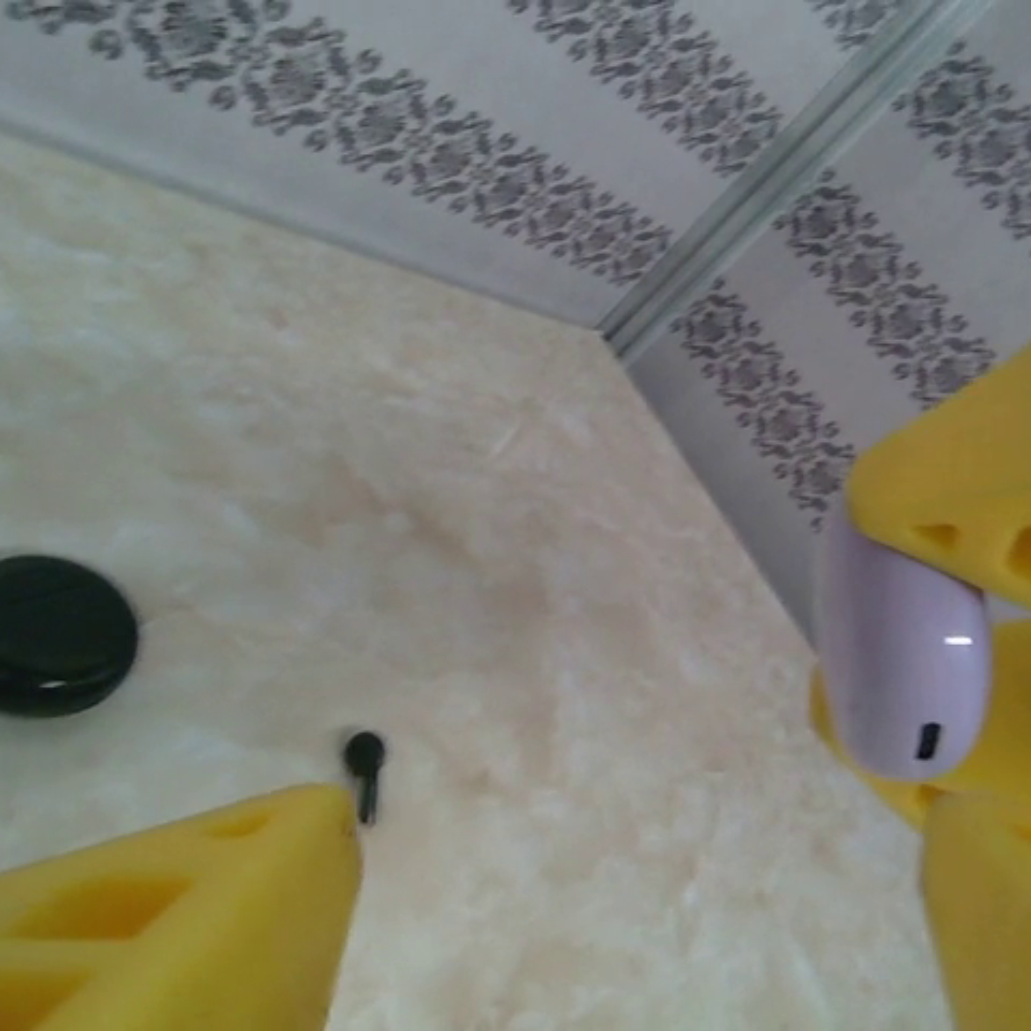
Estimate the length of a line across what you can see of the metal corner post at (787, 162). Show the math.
Physical size ≈ 4.8 cm
Edges: (770, 146), (810, 185)
Apparent size = √((810 - 770)² + (185 - 146)²) = 56 px
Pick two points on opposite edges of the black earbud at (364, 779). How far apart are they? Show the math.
Physical size ≈ 3.1 cm
Edges: (364, 731), (364, 823)
Apparent size = 823 - 731 = 92 px
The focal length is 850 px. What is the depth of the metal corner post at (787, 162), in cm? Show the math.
Distance from the camera = focal length · physical size / apparent size = 850 · 4.8 / 56 = 72.9 cm
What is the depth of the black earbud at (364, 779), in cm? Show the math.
Distance from the camera = focal length · physical size / apparent size = 850 · 3.1 / 92 = 28.6 cm
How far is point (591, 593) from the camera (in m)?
0.482
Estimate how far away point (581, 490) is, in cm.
55.3
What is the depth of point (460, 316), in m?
0.587
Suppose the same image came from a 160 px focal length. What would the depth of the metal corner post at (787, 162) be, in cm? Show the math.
Distance from the camera = focal length · physical size / apparent size = 160 · 4.8 / 56 = 13.7 cm
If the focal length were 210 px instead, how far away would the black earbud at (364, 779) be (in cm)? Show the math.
Distance from the camera = focal length · physical size / apparent size = 210 · 3.1 / 92 = 7.1 cm
